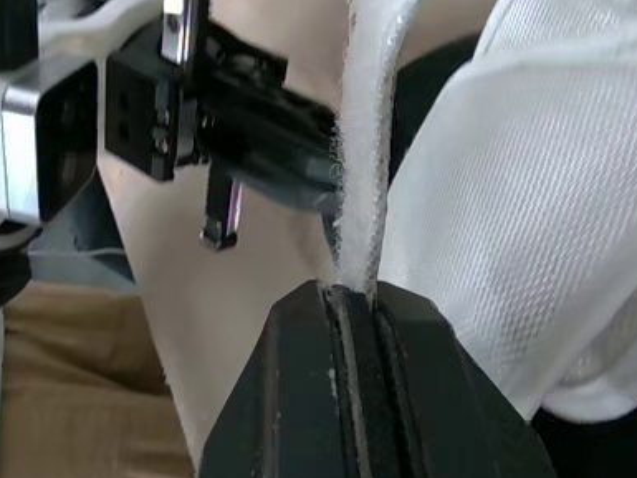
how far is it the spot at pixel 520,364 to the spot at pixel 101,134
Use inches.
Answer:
Estimated: 6.7 inches.
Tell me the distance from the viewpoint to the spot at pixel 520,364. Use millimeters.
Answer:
The depth is 117 millimeters.
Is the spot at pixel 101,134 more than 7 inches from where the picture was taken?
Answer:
Yes
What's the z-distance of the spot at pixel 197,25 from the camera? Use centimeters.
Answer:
20.8 centimeters, roughly.
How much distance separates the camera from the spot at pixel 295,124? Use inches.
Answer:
Roughly 8.2 inches.
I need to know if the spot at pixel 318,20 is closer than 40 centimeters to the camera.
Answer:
Yes
